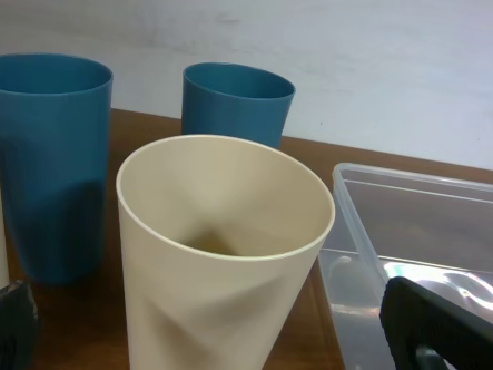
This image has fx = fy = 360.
my fingertips and the container at (469, 236): how far apart (millimetres)? ~375mm
What's the sideways correction so the jaws line up with the blue cup at (42, 128) (millimetres)? 103mm left
How far should I advance the hand so its fingertips are level with the blue cup at (42, 128) (millimetres)? ~135mm
